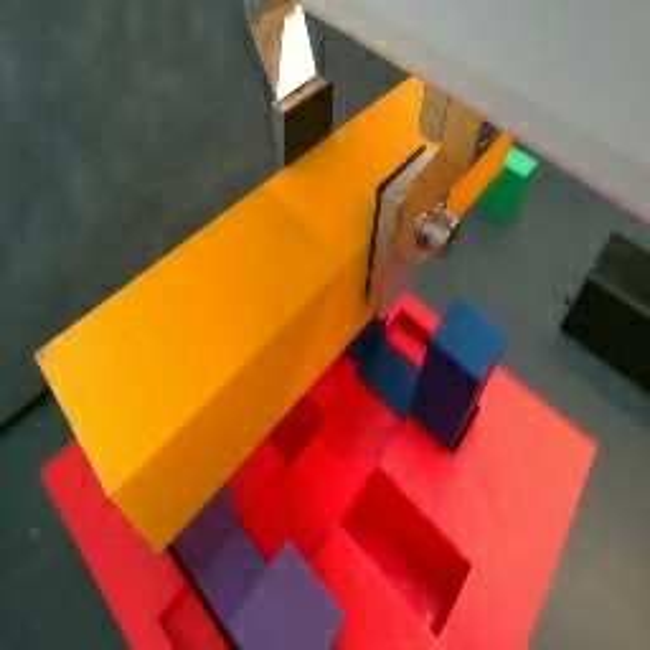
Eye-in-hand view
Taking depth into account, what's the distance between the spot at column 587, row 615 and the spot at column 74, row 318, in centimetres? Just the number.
39
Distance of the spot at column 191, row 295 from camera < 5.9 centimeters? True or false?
False
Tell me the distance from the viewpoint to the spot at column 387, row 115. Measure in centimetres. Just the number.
15
